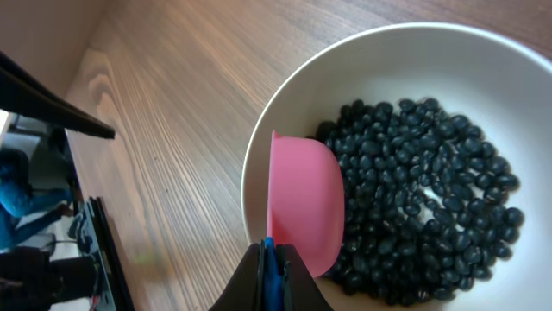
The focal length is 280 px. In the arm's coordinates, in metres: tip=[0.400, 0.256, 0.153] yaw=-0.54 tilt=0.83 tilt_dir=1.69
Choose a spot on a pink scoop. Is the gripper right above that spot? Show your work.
Pink scoop: at (305, 184)
Where the gripper would land: (313, 247)
Error right in the image: about -0.001 m
Error up in the image: about 0.026 m
Image right, in the arm's axes = (cos(yaw), sin(yaw)) = (cos(-0.54), sin(-0.54)) = (0.858, -0.514)
Image up, in the arm's axes = (-sin(yaw), cos(yaw)) = (0.514, 0.858)
Move = error right * image right + error up * image up = -0.001 * (0.858, -0.514) + 0.026 * (0.514, 0.858) = (0.013, 0.023) m
Target = tip + move = (0.400, 0.256) + (0.013, 0.023) = (0.413, 0.279) m
Length of the move = sqrt(0.013^2 + 0.023^2) = 0.026 m
Lined up (within 0.02 m)? 0.026 >= 0.02, so no
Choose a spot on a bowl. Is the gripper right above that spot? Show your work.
Bowl: at (453, 63)
Where the gripper would land: (313, 247)
Error right in the image: about 0.059 m
Error up in the image: about 0.092 m
Image right, in the arm's axes = (cos(yaw), sin(yaw)) = (cos(-0.54), sin(-0.54)) = (0.858, -0.514)
Image up, in the arm's axes = (-sin(yaw), cos(yaw)) = (0.514, 0.858)
Move = error right * image right + error up * image up = 0.059 * (0.858, -0.514) + 0.092 * (0.514, 0.858) = (0.098, 0.049) m
Target = tip + move = (0.400, 0.256) + (0.098, 0.049) = (0.498, 0.305) m
Length of the move = sqrt(0.098^2 + 0.049^2) = 0.110 m
Lined up (within 0.02 m)? 0.110 >= 0.02, so no
